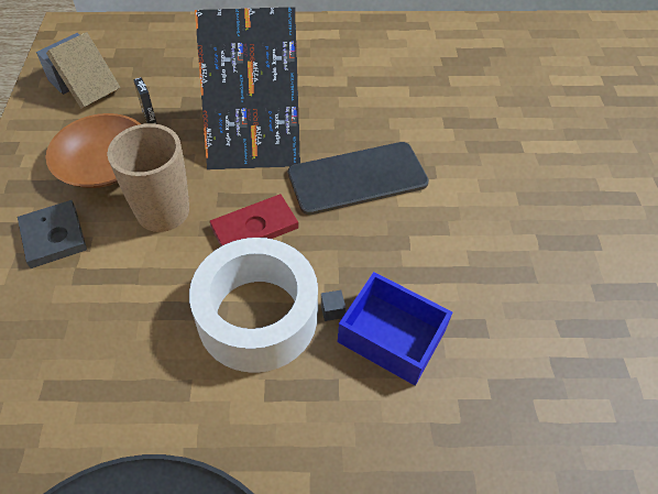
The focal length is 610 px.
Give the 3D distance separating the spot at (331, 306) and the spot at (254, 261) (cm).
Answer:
8.2
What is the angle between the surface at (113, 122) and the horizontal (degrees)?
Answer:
53
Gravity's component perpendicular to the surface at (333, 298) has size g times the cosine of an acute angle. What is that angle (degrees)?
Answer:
0
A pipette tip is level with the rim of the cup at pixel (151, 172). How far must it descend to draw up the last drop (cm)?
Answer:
9.1
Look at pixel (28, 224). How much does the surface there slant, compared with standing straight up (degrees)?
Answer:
90
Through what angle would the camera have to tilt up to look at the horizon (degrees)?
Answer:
55
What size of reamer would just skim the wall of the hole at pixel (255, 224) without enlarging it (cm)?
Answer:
2.1
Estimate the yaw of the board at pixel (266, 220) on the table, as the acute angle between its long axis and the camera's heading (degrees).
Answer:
60
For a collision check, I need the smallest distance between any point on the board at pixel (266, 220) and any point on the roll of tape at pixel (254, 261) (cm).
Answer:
1.9
